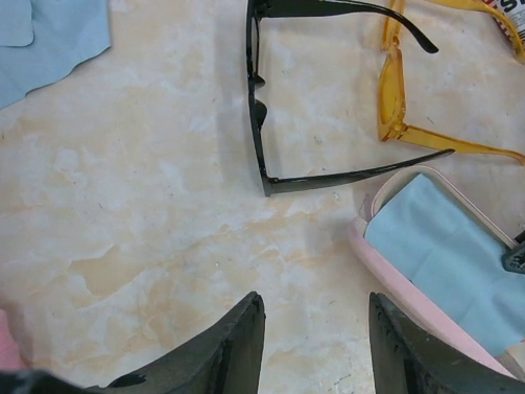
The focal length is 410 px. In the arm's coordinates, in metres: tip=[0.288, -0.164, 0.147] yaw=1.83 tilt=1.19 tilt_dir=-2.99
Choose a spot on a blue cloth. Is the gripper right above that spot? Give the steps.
Blue cloth: at (442, 250)
Spot straight below the gripper: (267, 337)
Offset right in the picture ≈ 0.116 m
Offset up in the picture ≈ 0.060 m
Picture right, in the arm's axes = (cos(yaw), sin(yaw)) = (cos(1.83), sin(1.83)) = (-0.256, 0.967)
Picture up, in the arm's axes = (-sin(yaw), cos(yaw)) = (-0.967, -0.256)
Move = offset right × picture right + offset up × picture up = 0.116 × (-0.256, 0.967) + 0.060 × (-0.967, -0.256) = (-0.088, 0.097) m
Target = tip + move = (0.288, -0.164) + (-0.088, 0.097) = (0.200, -0.067) m
Length of the move = √((-0.088)² + 0.097²) = 0.131 m
Lined up (within 0.02 m)? 0.131 ≥ 0.02, so no
